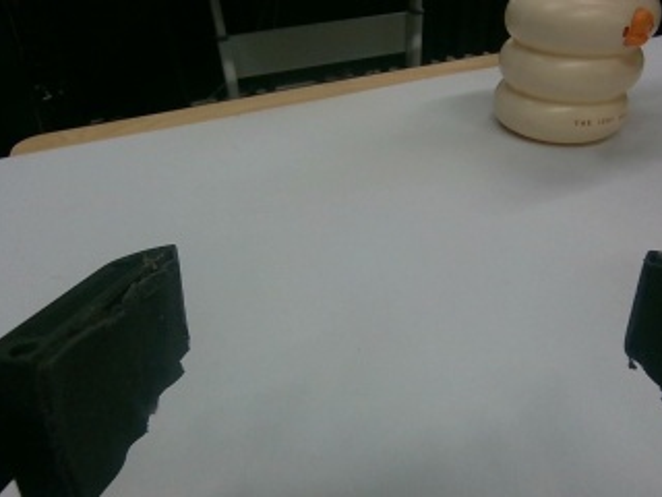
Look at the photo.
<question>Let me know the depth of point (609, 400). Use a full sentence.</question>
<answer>Along the camera's viewing axis, point (609, 400) is 167 mm out.</answer>
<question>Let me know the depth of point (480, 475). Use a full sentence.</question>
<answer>Along the camera's viewing axis, point (480, 475) is 151 mm out.</answer>
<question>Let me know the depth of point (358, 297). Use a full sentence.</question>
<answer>Along the camera's viewing axis, point (358, 297) is 223 mm out.</answer>
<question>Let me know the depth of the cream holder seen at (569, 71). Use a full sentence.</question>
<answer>Along the camera's viewing axis, the cream holder seen at (569, 71) is 296 mm out.</answer>
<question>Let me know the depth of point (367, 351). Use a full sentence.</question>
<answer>Along the camera's viewing axis, point (367, 351) is 197 mm out.</answer>
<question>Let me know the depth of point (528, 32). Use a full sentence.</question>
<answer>Along the camera's viewing axis, point (528, 32) is 301 mm out.</answer>
